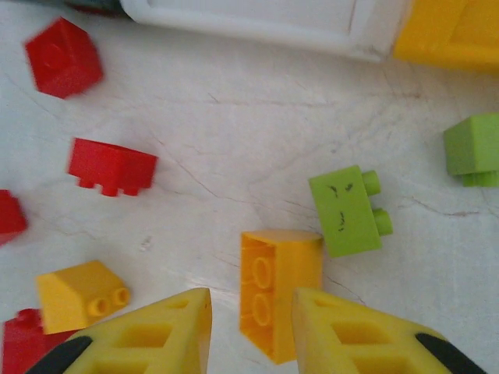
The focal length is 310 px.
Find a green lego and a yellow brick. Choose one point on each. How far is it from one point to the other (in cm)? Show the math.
Green lego: pixel (352, 227), depth ≈ 11.2 cm
Yellow brick: pixel (82, 294), depth ≈ 15.7 cm
Gap across the image ≈ 13.0 cm
Depth gap = 15.7 − 11.2 = 4.5 cm
Total distance = √(gap across the image² + depth gap²) = √(13.0² + 4.5²) = 13.8 cm
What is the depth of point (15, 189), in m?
0.21
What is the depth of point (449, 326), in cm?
12.9
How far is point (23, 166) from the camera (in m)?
0.21
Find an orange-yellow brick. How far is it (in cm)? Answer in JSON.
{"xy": [281, 260], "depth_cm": 11.8}
